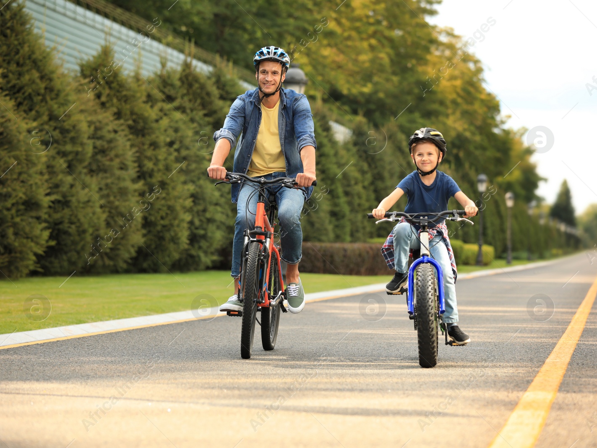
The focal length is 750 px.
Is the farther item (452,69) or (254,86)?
(452,69)

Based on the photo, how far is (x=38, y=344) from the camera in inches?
261

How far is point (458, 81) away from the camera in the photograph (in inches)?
1927

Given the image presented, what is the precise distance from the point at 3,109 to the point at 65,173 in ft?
7.11

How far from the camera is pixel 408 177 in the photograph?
6301 millimetres

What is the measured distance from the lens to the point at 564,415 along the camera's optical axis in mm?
3995

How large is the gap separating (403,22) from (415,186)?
142ft

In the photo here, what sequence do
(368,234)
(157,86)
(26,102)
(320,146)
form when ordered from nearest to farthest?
(26,102), (157,86), (320,146), (368,234)

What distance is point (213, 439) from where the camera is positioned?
136 inches

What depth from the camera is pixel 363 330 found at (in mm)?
8236

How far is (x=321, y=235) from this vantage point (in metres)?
25.3

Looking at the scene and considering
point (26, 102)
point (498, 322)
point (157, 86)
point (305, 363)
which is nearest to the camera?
point (305, 363)

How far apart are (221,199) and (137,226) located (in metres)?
3.69

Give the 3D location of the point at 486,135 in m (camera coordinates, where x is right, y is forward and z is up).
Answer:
(14.56, 57.91, 6.86)

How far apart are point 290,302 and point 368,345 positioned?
0.98m

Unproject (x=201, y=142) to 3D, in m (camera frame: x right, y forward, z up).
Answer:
(-2.54, 19.48, 2.13)

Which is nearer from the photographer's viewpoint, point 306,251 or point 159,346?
point 159,346

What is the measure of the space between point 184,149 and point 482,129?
41.0 m

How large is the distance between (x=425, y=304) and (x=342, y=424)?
6.32ft

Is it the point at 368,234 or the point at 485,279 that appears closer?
the point at 485,279

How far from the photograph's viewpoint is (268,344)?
643 centimetres

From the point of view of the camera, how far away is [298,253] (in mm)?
6465

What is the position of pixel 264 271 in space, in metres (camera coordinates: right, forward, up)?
(-0.27, 5.94, -0.38)
